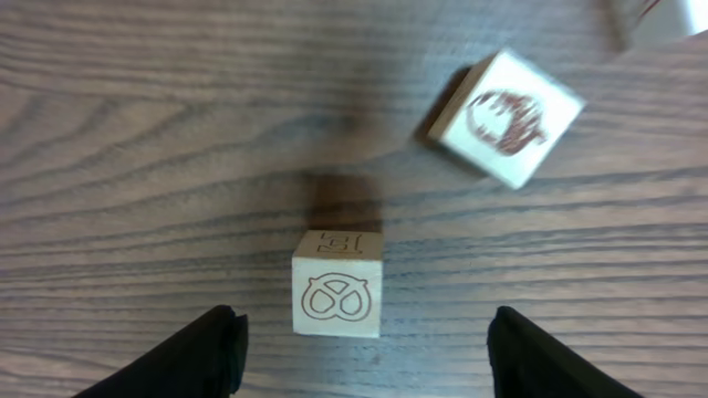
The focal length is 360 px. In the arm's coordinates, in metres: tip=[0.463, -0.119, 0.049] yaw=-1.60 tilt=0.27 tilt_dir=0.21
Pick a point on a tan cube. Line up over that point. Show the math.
Tan cube: at (337, 258)
Spot straight below the gripper: (357, 287)
Error right in the picture: about -0.007 m
Error up in the picture: about 0.010 m
Picture right, in the arm's axes = (cos(yaw), sin(yaw)) = (cos(-1.60), sin(-1.60)) = (-0.029, -1.000)
Picture up, in the arm's axes = (-sin(yaw), cos(yaw)) = (1.000, -0.029)
Move = error right * picture right + error up * picture up = -0.007 * (-0.029, -1.000) + 0.010 * (1.000, -0.029) = (0.010, 0.007) m
Goal = tip + move = (0.463, -0.119) + (0.010, 0.007) = (0.473, -0.112) m
Distance to move = sqrt(0.010^2 + 0.007^2) = 0.012 m
Lined up already (within 0.02 m)? 0.012 < 0.02, so yes
